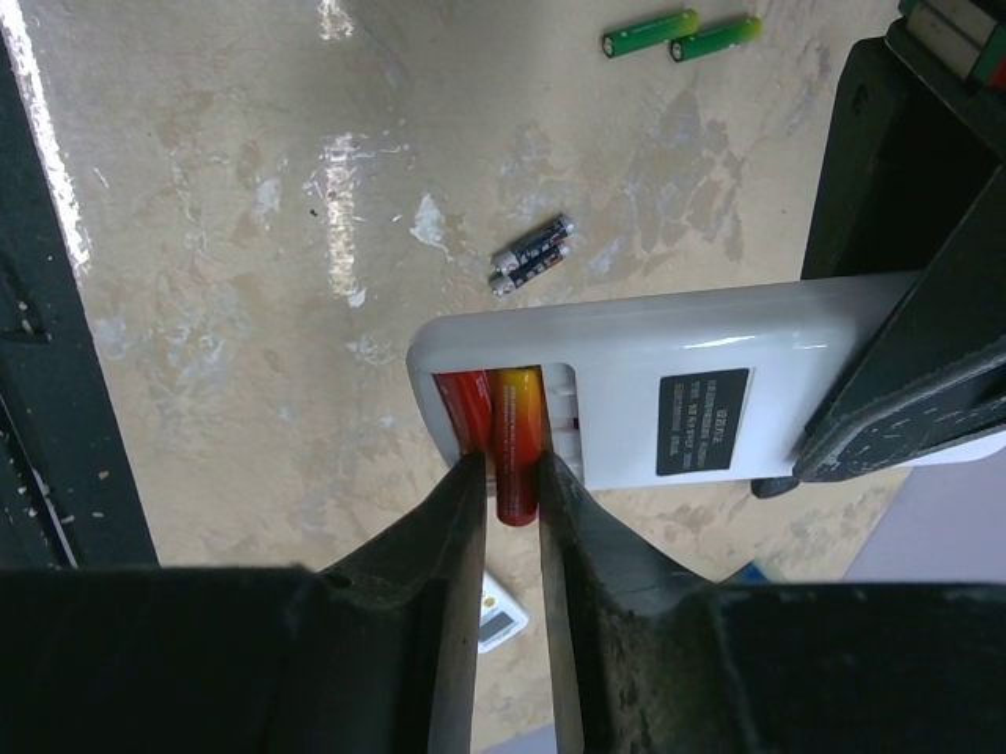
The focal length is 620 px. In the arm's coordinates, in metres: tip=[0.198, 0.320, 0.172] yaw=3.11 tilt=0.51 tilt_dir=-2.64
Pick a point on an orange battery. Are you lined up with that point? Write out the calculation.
Orange battery: pixel (519, 423)
Going straight down, the gripper lands at: (352, 231)
Gap right in the image ≈ -0.003 m
Gap up in the image ≈ 0.020 m (as if seen from straight overhead; perspective puts the point's pixel below the landing spot)
Image right, in the arm's axes = (cos(yaw), sin(yaw)) = (cos(3.11), sin(3.11)) = (-1.000, 0.032)
Image up, in the arm's axes = (-sin(yaw), cos(yaw)) = (-0.032, -1.000)
Move = gap right × image right + gap up × image up = -0.003 × (-1.000, 0.032) + 0.020 × (-0.032, -1.000) = (0.002, -0.020) m
Target = tip + move = (0.198, 0.320) + (0.002, -0.020) = (0.200, 0.300) m
Length of the move = √(0.002² + (-0.020)²) = 0.02010 m
Lined up (within 0.02 m)? 0.02010 ≥ 0.02, so no
